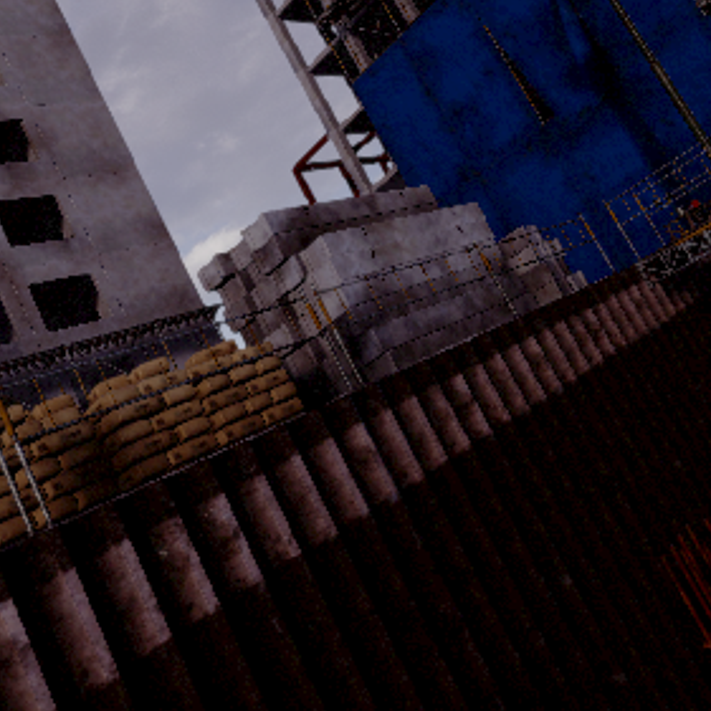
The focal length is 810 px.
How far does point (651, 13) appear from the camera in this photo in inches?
1166

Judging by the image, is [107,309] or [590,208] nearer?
[590,208]

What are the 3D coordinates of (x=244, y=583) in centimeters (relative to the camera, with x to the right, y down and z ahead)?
(-97, 200, 784)

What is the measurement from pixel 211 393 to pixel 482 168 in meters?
29.5

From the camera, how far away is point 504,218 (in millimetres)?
36648

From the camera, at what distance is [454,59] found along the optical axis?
3607 centimetres

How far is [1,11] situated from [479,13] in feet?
75.6

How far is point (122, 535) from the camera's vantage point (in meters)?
7.27

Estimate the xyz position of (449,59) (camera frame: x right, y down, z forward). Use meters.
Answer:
(4.44, -14.00, 36.24)

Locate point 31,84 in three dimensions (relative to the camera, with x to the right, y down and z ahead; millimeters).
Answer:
(-15127, -12955, 38141)

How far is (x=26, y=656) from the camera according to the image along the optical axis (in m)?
6.51

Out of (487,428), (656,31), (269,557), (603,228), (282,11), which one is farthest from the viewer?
(282,11)

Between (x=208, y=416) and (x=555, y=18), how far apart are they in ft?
94.4

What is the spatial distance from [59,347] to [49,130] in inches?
466

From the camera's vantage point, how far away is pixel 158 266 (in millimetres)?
38492

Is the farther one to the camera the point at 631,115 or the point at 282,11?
the point at 282,11

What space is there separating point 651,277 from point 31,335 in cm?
2583

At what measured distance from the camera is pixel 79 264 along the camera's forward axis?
3603 cm

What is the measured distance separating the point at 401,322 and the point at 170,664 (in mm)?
5703

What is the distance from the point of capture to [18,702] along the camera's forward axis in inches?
254

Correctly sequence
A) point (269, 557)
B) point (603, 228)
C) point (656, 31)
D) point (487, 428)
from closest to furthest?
1. point (269, 557)
2. point (487, 428)
3. point (656, 31)
4. point (603, 228)

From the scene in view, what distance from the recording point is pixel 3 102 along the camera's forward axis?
36858 millimetres
